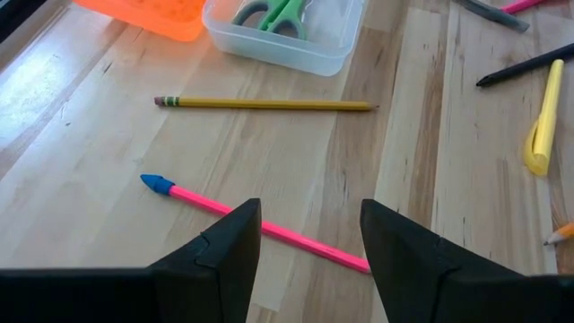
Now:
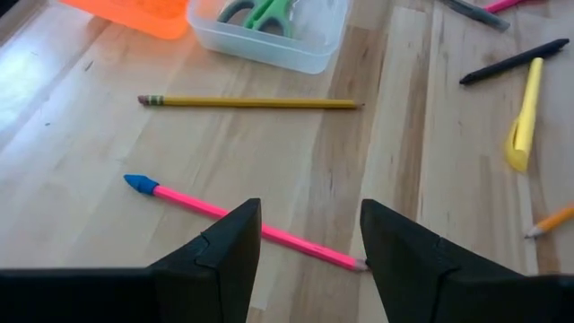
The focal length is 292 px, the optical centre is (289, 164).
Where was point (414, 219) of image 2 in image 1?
[428, 222]
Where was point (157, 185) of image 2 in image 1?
[172, 185]
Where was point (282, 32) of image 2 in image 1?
[296, 35]
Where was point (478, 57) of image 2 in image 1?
[495, 59]
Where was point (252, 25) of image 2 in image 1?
[267, 27]
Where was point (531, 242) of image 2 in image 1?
[551, 249]
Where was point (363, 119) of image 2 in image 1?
[378, 121]
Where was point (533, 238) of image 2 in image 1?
[552, 244]
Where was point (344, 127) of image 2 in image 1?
[358, 129]
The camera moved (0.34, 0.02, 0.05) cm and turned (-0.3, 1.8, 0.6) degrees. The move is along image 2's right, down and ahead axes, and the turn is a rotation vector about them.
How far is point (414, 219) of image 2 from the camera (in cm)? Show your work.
Same point in image 1: (428, 222)
Lens distortion: small
Corrected for the turn = (428, 222) rotated by (0.3, -1.8, -0.6) degrees = (417, 218)
Parallax in x = 417 - 414 = 3 px, too small to triangulate
Estimated depth: about 21.2 cm
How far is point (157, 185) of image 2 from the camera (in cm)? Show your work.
Same point in image 1: (172, 185)
Lens distortion: small
Corrected for the turn = (172, 185) rotated by (0.3, -1.8, -0.6) degrees = (161, 185)
Parallax in x = 161 - 157 = 4 px, too small to triangulate
Estimated depth: about 20.4 cm
